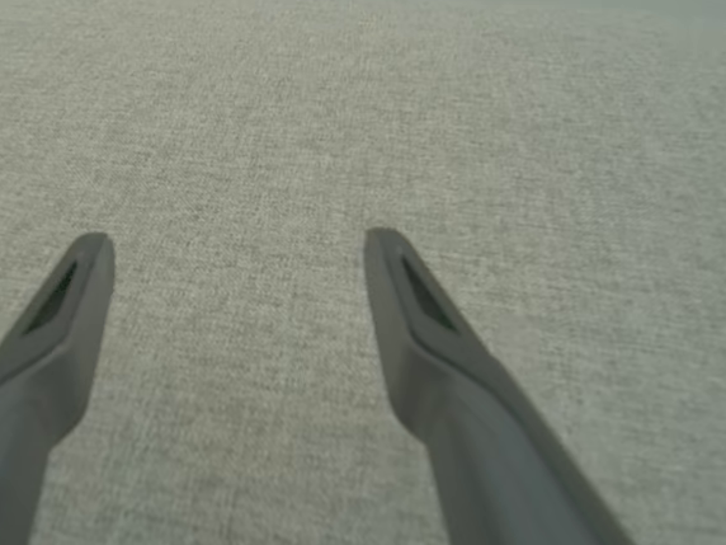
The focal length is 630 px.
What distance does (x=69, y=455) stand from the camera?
110 millimetres

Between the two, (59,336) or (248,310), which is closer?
(59,336)

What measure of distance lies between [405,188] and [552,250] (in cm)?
3.7

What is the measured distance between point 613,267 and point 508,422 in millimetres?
92

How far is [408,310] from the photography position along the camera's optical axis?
0.09 metres

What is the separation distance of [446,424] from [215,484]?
0.05m

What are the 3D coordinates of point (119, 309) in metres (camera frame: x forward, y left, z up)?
(0.132, 0.053, -0.009)

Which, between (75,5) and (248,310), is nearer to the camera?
(248,310)

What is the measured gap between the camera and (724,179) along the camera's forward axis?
0.19m

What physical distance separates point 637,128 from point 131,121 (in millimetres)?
151

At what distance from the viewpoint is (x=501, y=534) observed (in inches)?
2.75

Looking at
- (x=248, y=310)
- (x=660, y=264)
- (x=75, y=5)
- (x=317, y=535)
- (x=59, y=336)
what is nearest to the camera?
(x=59, y=336)

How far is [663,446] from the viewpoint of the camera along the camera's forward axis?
13.1 centimetres

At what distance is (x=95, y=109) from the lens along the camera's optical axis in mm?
179

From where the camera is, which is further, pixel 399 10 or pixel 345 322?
pixel 399 10

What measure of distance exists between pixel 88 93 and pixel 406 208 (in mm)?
108

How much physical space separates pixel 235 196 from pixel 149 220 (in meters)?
0.02

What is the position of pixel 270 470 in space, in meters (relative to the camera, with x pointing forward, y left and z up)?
(0.115, 0.017, -0.035)

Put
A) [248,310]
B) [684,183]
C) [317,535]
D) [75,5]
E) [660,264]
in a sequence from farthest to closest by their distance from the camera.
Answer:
1. [75,5]
2. [684,183]
3. [660,264]
4. [248,310]
5. [317,535]

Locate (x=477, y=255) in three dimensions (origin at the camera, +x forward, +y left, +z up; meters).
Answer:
(0.157, -0.026, 0.004)

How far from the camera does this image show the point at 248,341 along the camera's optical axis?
132 millimetres

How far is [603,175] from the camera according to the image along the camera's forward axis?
18.4 cm

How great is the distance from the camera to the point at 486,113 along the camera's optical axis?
0.20 m
